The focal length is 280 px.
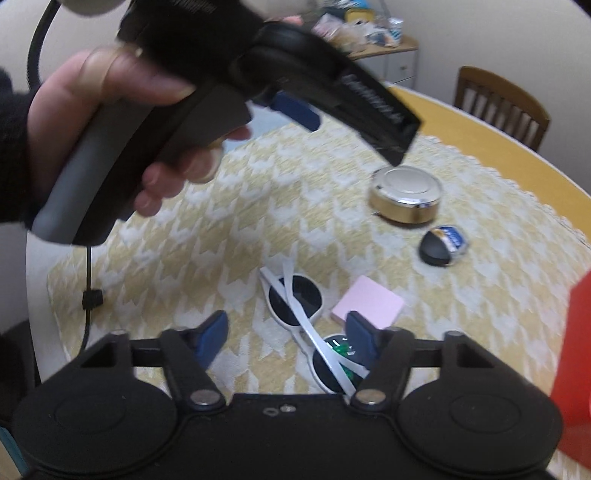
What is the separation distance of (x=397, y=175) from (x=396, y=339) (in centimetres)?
22.6

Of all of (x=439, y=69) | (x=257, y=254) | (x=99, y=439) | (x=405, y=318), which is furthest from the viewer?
(x=439, y=69)

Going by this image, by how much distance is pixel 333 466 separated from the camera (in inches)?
1.43

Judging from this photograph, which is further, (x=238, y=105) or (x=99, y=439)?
(x=238, y=105)

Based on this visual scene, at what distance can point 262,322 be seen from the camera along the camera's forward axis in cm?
20.3

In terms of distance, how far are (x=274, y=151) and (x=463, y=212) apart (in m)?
0.247

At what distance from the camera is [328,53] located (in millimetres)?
92

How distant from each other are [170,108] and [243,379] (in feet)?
0.560

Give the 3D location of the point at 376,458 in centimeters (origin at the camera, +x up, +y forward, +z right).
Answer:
(-3.9, 3.8, 1.5)

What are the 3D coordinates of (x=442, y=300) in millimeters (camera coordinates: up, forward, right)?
(-49, 208, 123)

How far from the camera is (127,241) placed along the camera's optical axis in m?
0.262

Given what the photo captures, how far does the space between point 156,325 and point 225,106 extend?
0.173 meters

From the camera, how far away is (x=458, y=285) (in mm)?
216

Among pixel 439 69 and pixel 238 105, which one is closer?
pixel 238 105

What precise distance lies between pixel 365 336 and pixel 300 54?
0.362ft

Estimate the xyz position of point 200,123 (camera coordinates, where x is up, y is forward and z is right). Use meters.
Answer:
(0.059, 0.126, -0.047)

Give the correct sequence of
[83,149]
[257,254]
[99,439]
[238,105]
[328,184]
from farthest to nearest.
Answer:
[328,184]
[257,254]
[238,105]
[83,149]
[99,439]

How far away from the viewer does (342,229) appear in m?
0.263

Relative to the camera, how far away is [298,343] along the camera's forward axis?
192 mm

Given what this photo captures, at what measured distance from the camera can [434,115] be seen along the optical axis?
442 millimetres

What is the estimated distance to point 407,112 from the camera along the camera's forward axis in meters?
0.116

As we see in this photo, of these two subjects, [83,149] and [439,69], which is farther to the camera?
[439,69]

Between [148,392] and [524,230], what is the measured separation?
0.374m
